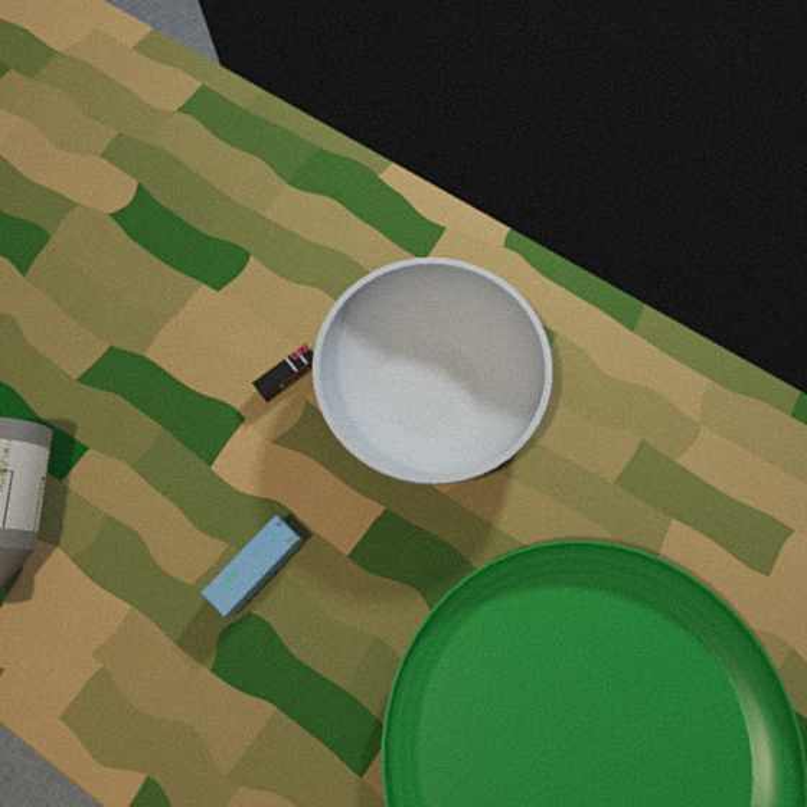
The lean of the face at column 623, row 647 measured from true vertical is 90°.
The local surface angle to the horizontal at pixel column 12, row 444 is 41°.
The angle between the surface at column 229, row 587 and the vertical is 90°.
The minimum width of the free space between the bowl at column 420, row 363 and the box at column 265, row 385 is 15 mm.
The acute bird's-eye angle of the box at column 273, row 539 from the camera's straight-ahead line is 43°.
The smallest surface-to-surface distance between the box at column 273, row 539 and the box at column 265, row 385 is 90 mm.
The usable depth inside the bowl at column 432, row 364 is 53 mm.
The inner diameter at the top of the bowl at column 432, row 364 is 158 mm.
